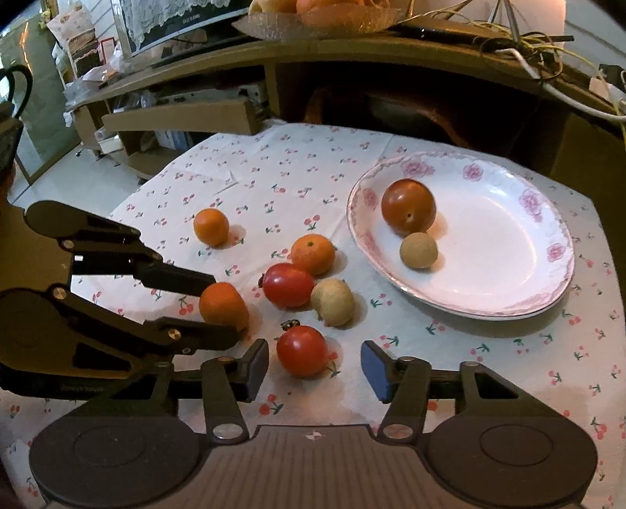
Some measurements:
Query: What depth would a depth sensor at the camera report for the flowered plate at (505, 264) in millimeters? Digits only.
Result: 184
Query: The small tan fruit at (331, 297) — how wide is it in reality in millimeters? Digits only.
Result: 24
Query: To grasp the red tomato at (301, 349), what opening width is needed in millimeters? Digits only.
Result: 26
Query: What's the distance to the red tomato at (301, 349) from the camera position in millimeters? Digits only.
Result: 141
